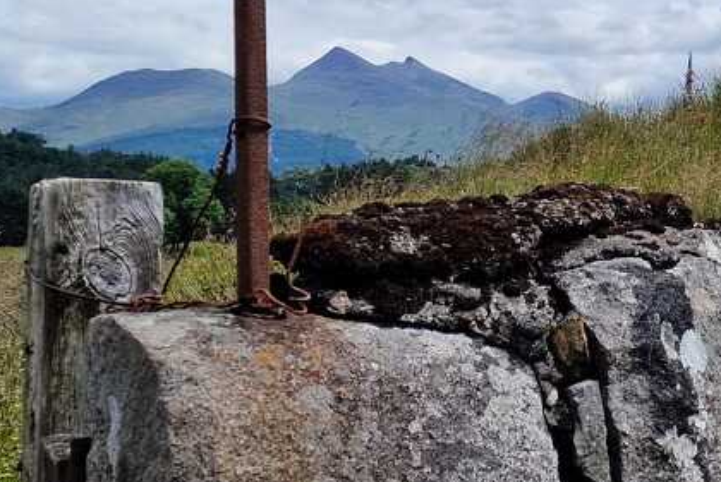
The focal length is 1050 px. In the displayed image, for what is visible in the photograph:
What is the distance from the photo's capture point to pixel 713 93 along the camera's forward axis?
1366cm

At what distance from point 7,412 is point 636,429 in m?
6.26

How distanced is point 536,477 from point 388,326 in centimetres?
49

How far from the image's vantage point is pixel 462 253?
2654 mm

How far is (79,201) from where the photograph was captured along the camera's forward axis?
2697 mm

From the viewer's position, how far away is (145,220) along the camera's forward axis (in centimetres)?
276

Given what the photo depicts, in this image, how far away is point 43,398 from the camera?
2788 millimetres

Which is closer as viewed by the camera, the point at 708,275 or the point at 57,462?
the point at 57,462

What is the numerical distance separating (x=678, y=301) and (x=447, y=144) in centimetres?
1009

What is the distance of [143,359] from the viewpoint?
6.92ft

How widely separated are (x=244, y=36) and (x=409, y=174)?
10022 mm

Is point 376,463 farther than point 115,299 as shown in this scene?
No

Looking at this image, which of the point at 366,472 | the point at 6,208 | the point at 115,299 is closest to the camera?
the point at 366,472

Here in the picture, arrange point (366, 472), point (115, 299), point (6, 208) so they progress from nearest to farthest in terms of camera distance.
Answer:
1. point (366, 472)
2. point (115, 299)
3. point (6, 208)

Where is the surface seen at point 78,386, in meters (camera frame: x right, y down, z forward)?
(-0.66, 0.35, 2.67)

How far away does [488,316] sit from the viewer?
2.59 metres

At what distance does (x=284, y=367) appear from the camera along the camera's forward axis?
84.4 inches

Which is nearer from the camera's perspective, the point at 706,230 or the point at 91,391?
the point at 91,391

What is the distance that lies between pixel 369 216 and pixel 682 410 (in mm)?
953

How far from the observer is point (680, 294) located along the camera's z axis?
278cm

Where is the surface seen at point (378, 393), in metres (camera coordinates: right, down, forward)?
(0.04, 0.31, 2.20)

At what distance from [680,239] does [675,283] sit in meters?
0.26

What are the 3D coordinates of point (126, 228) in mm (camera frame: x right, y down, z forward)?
(-563, -31, 2724)
